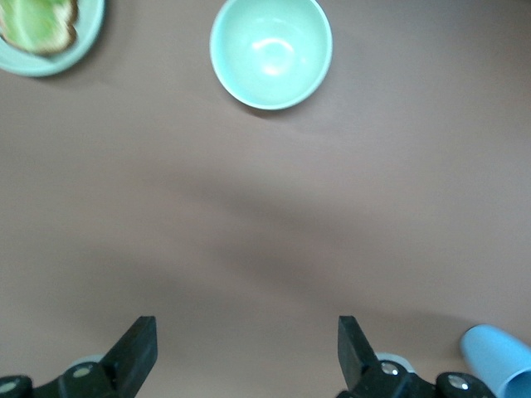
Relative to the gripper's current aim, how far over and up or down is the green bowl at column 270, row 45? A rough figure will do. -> right: 1 centimeter, up: 24 centimeters
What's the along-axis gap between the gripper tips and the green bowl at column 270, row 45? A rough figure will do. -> about 25 centimeters
